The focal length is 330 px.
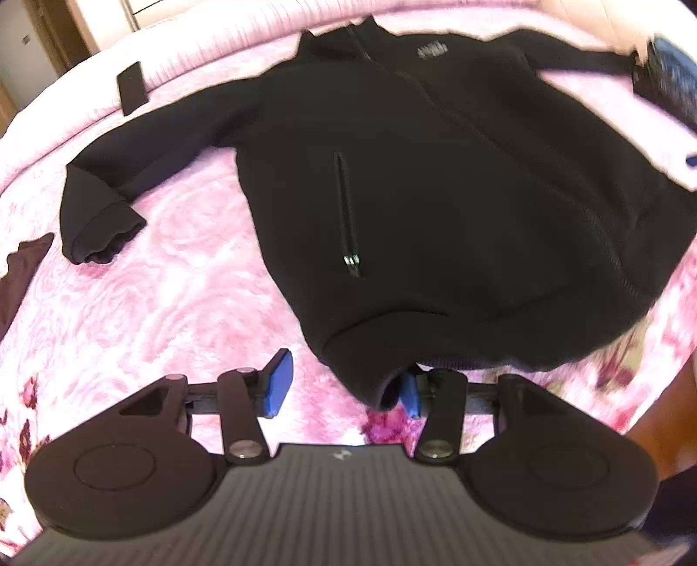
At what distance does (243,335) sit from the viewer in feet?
0.727

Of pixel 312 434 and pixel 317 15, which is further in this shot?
pixel 317 15

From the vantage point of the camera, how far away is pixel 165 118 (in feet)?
1.033

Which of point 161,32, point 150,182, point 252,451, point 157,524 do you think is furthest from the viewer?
point 161,32

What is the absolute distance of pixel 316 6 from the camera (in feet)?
1.847

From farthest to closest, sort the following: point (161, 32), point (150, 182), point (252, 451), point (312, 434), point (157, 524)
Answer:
point (161, 32) → point (150, 182) → point (312, 434) → point (252, 451) → point (157, 524)

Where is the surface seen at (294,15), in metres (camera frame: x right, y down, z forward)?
(-0.123, -0.644, 0.576)

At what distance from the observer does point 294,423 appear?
196mm

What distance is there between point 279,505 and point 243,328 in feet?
0.618

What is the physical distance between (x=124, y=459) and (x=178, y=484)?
1.5 centimetres

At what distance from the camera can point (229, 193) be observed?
294mm

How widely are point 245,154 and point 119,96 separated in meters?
0.591

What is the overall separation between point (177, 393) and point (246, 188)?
0.812 feet

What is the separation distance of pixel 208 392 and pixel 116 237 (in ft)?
0.987

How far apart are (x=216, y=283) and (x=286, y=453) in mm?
208

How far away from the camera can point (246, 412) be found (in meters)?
0.074

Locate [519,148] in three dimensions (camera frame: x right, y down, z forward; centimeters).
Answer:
(15.1, -11.5, 23.4)

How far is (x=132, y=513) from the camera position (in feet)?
0.116

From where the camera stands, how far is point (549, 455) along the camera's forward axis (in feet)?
0.170

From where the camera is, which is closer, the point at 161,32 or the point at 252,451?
the point at 252,451

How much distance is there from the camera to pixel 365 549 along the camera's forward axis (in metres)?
0.037

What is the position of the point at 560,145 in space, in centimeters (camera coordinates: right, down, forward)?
(20.0, -12.6, 23.1)

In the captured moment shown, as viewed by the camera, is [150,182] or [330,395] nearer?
[330,395]
